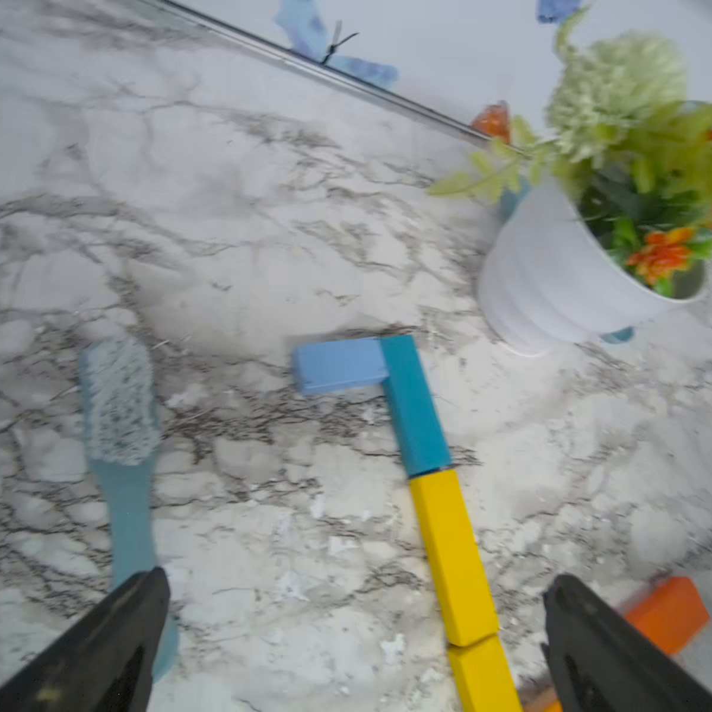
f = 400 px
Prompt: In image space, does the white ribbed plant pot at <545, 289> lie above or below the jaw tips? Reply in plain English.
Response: The white ribbed plant pot at <545, 289> appears above the jaw tips in the picture.

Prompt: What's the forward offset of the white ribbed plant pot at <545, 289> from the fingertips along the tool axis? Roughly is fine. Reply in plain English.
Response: Estimated 20cm.

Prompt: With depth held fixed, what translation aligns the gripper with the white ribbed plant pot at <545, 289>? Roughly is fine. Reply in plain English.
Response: Correction is 13cm right and 1cm up.

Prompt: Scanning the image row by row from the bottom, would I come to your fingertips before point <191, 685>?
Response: No.

